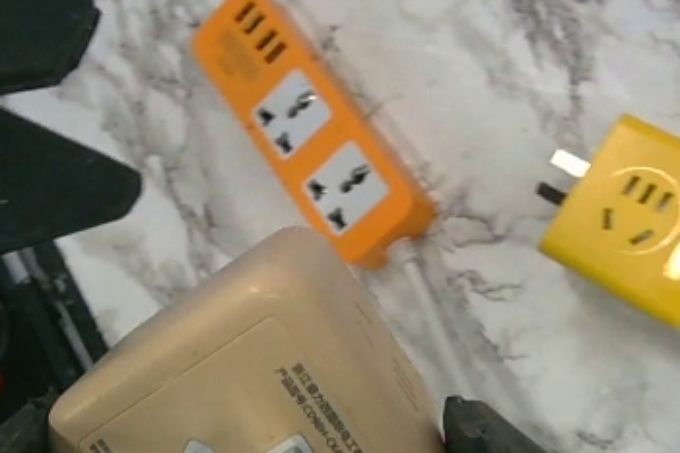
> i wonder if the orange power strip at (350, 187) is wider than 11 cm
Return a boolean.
False
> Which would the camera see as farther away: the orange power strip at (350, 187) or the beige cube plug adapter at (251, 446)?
The orange power strip
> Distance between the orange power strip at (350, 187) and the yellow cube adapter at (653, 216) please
About 13.8 cm
